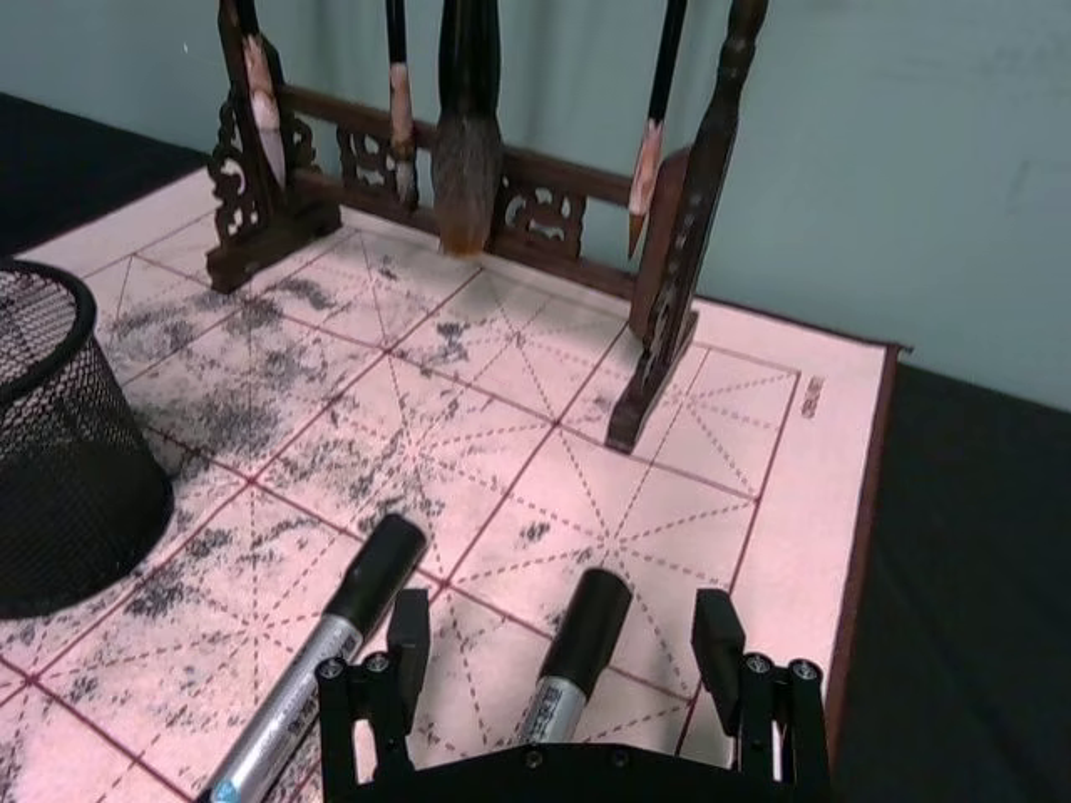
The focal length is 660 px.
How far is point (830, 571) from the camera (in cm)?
26.1
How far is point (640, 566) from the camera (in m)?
0.263
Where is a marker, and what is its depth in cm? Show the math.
Pixel: (581, 648)
Edges: (549, 651), (600, 673)
Size in the image = sqrt((600 - 549)^2 + (673 - 651)^2) = 56 px
Physical size: about 1.8 cm
Depth = focal length * physical size / size in the image = 660 * 1.8 / 56 = 21.2 cm
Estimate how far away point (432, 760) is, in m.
0.208
